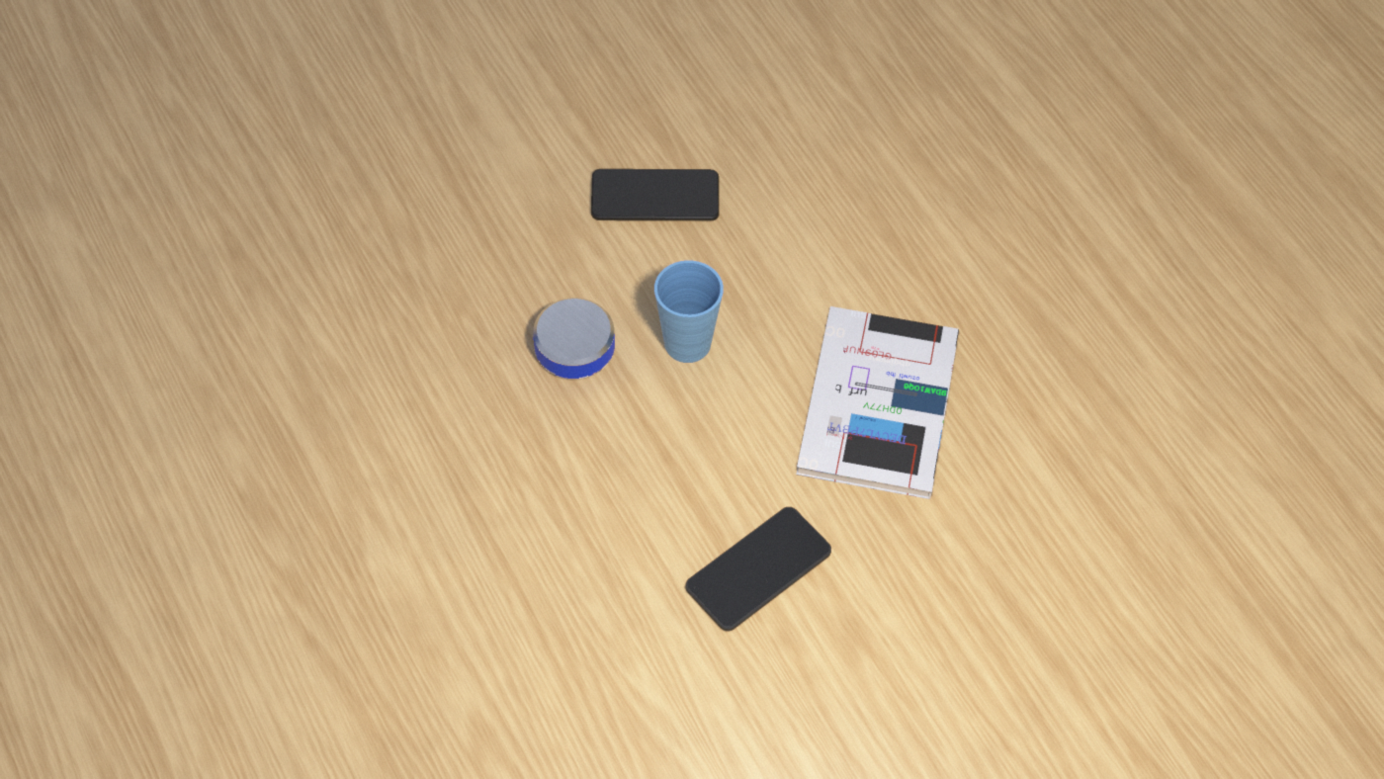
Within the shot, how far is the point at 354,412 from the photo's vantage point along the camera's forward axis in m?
2.21

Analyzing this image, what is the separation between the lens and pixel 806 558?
211.6cm

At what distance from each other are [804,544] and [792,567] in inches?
1.16

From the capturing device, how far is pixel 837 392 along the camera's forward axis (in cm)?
221.0

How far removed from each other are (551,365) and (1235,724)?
0.77 m

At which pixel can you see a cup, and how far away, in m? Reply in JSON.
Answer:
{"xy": [688, 308], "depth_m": 2.247}

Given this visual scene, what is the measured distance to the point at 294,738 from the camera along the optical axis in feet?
6.61

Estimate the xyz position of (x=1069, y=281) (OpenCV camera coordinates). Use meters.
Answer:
(0.408, -0.117, 2.308)

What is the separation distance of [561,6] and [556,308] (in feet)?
1.50

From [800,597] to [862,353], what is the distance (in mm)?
287

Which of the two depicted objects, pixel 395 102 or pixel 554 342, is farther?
pixel 395 102

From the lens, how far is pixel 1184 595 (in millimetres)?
2108

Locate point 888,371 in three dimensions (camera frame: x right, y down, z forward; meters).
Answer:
(0.205, -0.019, 2.225)

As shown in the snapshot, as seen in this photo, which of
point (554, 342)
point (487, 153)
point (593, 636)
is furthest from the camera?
point (487, 153)

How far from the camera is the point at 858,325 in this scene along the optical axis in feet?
7.40

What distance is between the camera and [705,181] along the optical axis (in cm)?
236.4

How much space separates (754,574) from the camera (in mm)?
2105
